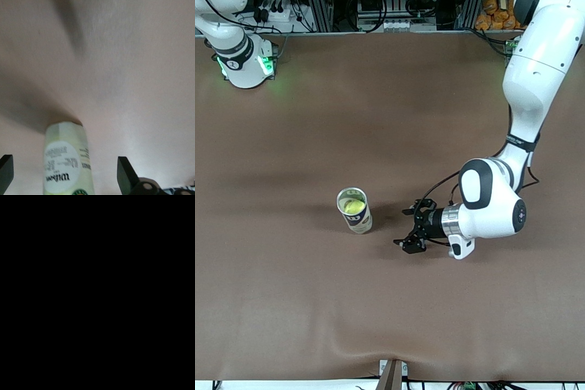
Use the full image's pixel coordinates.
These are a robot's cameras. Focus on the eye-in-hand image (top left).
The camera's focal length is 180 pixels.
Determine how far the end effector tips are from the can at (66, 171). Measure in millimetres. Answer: I'd put it at 89 mm.
